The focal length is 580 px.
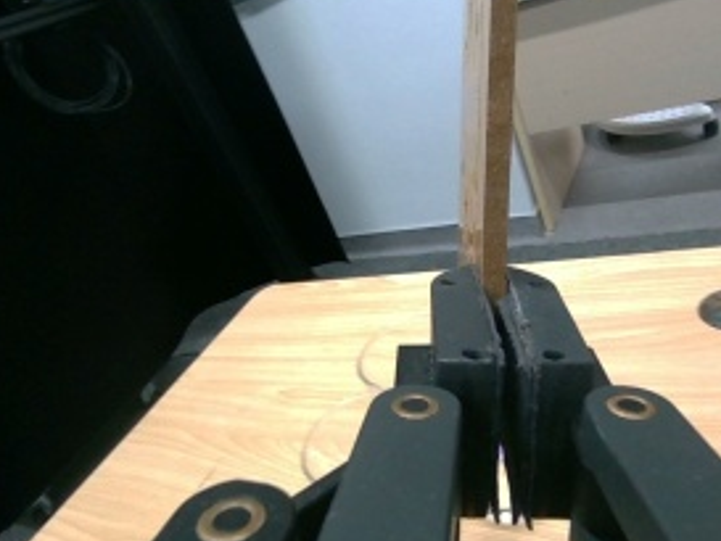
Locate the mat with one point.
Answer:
(489, 120)

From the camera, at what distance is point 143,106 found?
64.68 inches

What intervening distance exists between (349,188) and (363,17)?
0.566 m

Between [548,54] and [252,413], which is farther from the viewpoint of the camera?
[548,54]

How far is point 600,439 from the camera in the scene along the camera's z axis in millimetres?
63

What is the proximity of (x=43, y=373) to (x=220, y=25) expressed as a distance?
37.14 inches

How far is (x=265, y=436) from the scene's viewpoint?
516 millimetres

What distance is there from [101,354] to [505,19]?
5.489 feet

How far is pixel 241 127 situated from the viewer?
1624mm

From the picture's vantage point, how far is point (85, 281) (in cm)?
153.6

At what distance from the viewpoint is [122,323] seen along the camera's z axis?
162.8cm

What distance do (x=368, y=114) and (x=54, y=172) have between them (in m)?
0.832

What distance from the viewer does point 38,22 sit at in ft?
4.598

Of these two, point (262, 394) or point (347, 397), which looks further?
point (262, 394)

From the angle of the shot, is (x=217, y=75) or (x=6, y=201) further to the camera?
(x=217, y=75)

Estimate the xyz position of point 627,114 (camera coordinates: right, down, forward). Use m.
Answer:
(0.685, -0.402, 1.400)

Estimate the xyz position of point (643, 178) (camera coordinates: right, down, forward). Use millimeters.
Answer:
(886, -291, 1702)

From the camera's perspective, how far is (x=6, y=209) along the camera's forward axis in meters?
1.387
